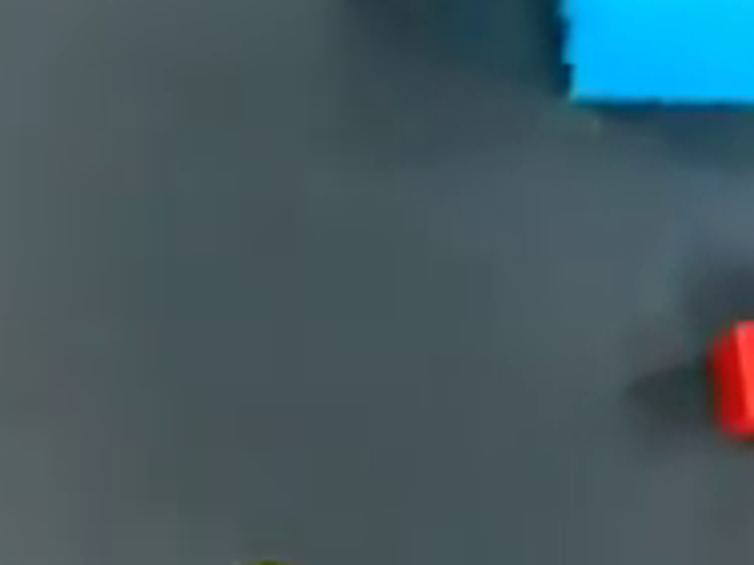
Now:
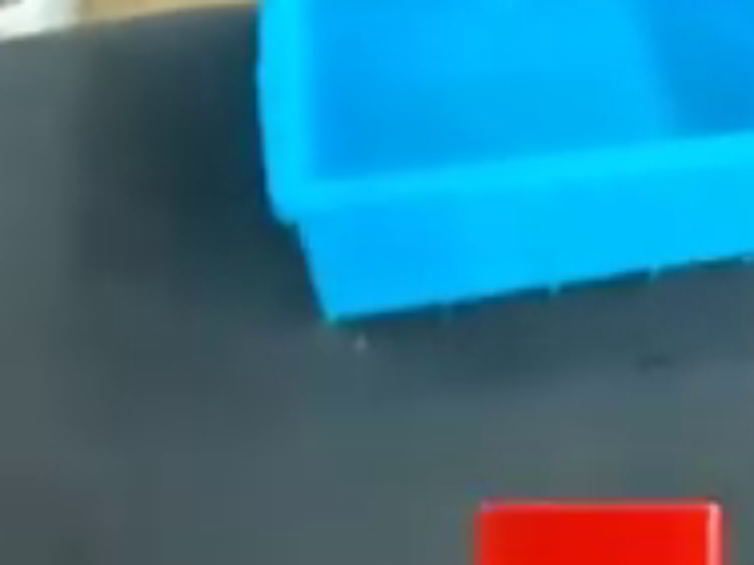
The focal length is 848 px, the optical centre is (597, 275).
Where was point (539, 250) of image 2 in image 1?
[750, 65]
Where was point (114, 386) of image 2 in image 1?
[372, 125]
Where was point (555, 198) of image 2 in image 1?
out of view
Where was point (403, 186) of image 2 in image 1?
out of view
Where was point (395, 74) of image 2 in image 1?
out of view
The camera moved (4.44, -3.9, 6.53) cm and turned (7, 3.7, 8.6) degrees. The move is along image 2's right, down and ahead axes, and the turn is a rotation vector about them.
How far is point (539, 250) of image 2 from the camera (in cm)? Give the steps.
In image 1: (750, 65)
Lens distortion: too large to triangulate
Depth: about 24.9 cm
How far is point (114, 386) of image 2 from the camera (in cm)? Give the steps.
In image 1: (372, 125)
Lens distortion: too large to triangulate
Depth: about 23.3 cm
